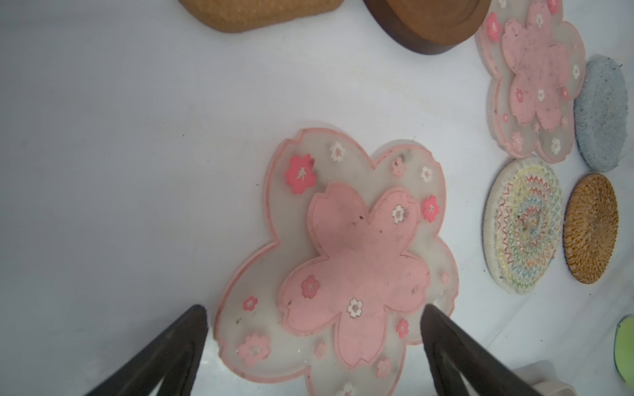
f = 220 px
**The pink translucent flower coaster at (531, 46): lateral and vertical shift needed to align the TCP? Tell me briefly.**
Move the gripper 0.181 m to the right and 0.107 m up.

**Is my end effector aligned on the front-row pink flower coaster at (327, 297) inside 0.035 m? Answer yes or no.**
Yes.

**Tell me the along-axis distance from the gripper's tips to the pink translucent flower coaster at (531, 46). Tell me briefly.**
Close to 0.149 m.

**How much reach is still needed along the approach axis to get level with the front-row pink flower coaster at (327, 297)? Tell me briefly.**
Around 0.022 m forward.

